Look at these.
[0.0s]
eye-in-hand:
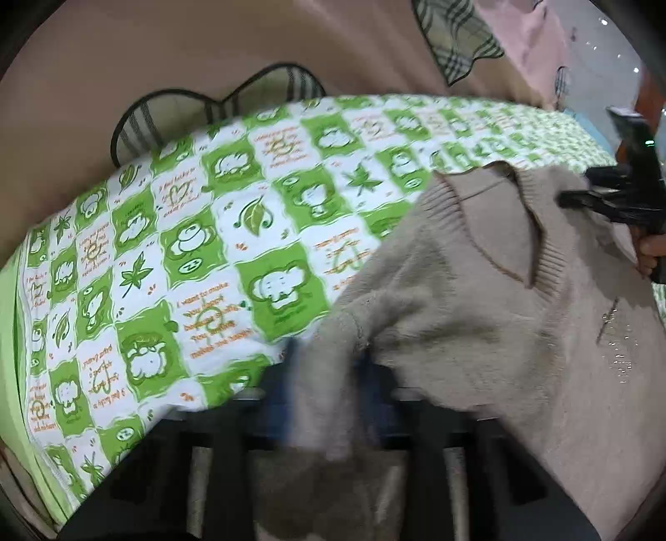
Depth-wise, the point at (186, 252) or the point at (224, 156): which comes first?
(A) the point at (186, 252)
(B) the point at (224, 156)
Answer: A
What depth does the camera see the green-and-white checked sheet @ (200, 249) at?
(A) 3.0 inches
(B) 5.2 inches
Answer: B
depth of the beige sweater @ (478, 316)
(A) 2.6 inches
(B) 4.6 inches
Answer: B
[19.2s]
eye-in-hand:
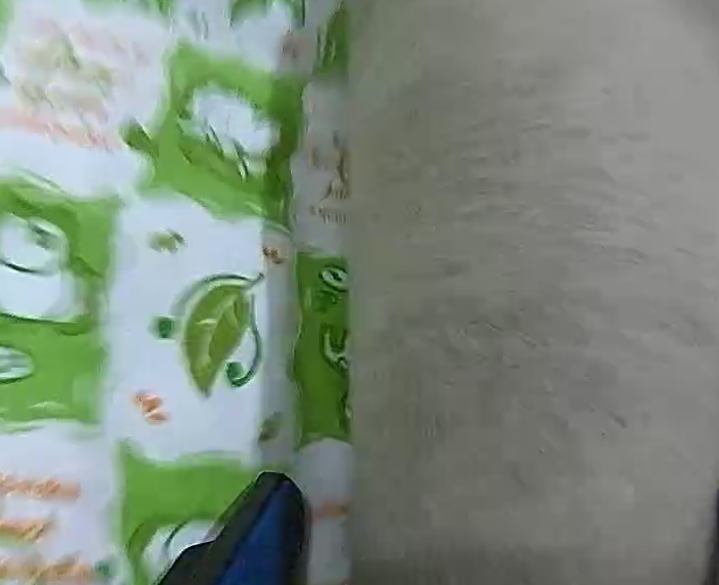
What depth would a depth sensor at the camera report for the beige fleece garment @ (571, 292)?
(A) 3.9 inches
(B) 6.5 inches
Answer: A
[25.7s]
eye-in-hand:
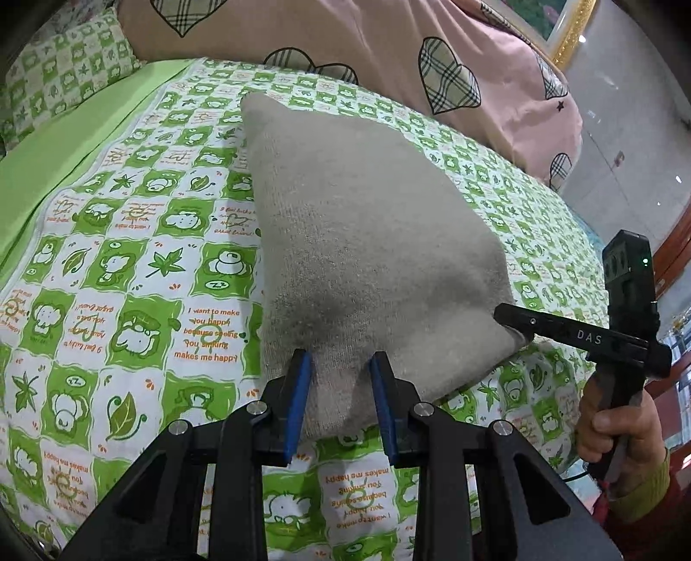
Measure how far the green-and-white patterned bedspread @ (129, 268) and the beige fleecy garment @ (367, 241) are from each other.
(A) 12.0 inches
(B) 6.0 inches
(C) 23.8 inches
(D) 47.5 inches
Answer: B
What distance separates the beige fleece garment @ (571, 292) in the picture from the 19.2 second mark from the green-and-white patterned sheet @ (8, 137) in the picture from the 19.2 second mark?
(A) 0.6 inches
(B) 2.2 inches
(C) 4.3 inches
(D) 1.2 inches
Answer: C
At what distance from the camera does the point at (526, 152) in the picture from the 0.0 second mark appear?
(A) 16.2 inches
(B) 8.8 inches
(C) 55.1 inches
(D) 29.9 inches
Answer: B
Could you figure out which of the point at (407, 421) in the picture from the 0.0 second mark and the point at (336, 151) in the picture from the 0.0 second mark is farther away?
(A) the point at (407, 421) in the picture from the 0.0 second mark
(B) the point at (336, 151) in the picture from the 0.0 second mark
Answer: B
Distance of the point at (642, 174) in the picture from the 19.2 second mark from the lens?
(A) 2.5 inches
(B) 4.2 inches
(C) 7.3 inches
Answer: B
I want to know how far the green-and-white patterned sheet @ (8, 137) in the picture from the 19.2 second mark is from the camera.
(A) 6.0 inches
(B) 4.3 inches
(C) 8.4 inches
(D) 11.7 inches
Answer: B
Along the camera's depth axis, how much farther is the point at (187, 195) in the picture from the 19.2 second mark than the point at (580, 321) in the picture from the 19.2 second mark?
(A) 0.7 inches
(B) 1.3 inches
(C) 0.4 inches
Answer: B
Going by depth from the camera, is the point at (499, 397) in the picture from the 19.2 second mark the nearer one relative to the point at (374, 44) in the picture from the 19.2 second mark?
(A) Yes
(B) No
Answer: A
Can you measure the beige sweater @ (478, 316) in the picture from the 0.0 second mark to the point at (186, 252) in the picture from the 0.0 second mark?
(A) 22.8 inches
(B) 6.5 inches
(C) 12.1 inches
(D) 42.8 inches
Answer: B
